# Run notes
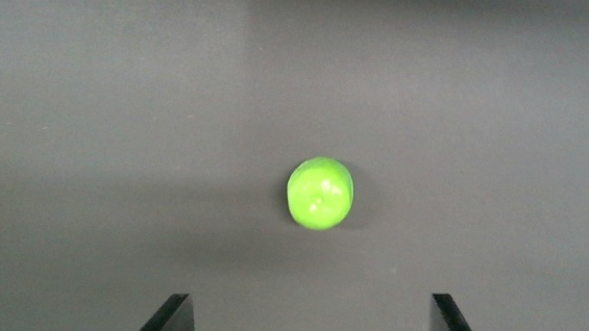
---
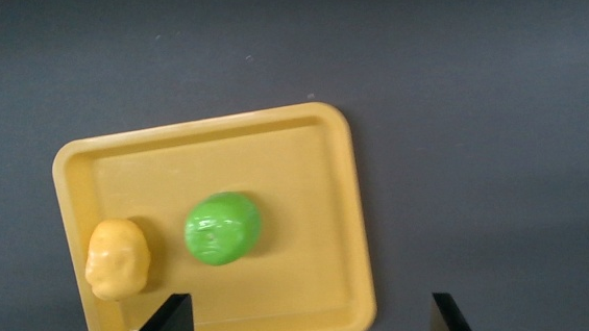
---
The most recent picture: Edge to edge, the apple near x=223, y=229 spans 0.081 m.
